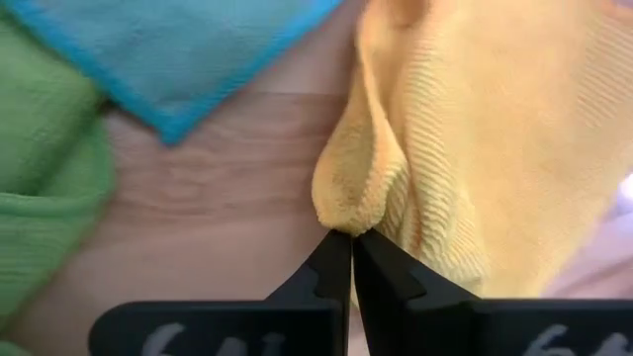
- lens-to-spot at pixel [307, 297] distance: 5.9 centimetres
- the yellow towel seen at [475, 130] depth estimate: 12.3 centimetres
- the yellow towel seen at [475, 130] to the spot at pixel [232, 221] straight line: 9.7 centimetres
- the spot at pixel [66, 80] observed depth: 7.7 centimetres
